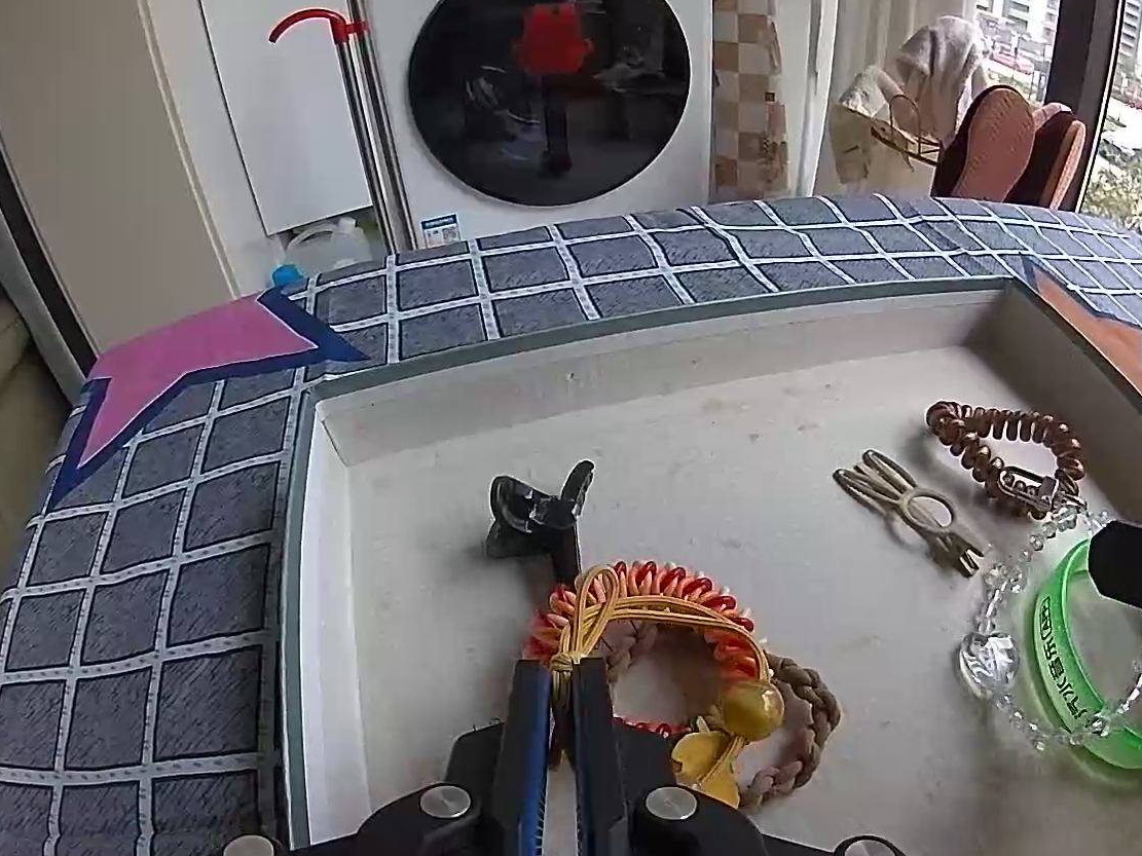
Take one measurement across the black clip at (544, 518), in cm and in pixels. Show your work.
True span ≈ 2.2 cm
Opposite edges: (491, 511), (577, 523)
Span in the image = sqrt((577 - 491)^2 + (523 - 511)^2) = 87 px
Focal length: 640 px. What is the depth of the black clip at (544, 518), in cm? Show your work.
Depth = focal length * true span / span in the image = 640 * 2.2 / 87 = 16.2 cm
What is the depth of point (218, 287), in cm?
75.9
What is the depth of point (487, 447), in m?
0.207
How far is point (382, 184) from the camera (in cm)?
81.9
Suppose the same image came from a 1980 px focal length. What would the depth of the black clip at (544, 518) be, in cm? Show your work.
Depth = focal length * true span / span in the image = 1980 * 2.2 / 87 = 50.1 cm
